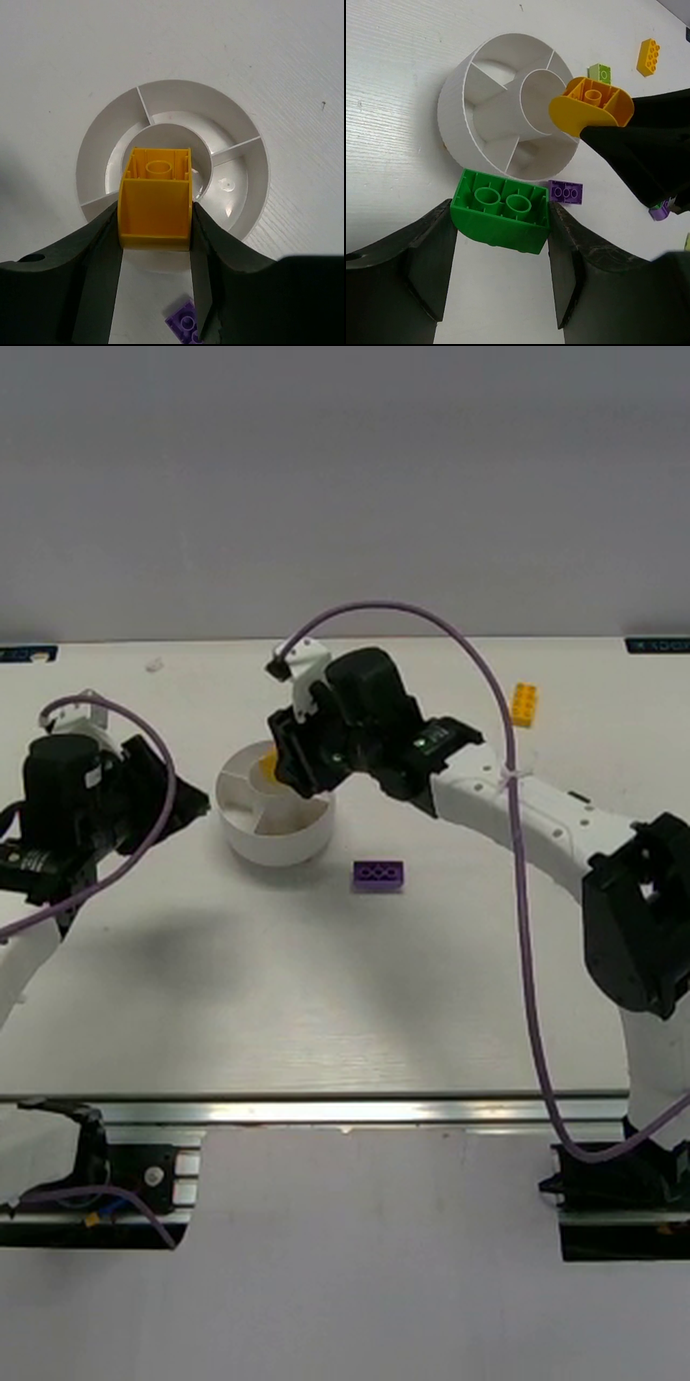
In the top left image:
Grasp planning: width of the yellow brick at (155, 204)?
Answer:
3.2 cm
If I'm looking through this camera, how far away is the yellow brick at (155, 204)?
Answer:
12.6 cm
Determine the distance from the yellow brick at (155, 204) to the dish at (177, 97).
Answer:
15.0 cm
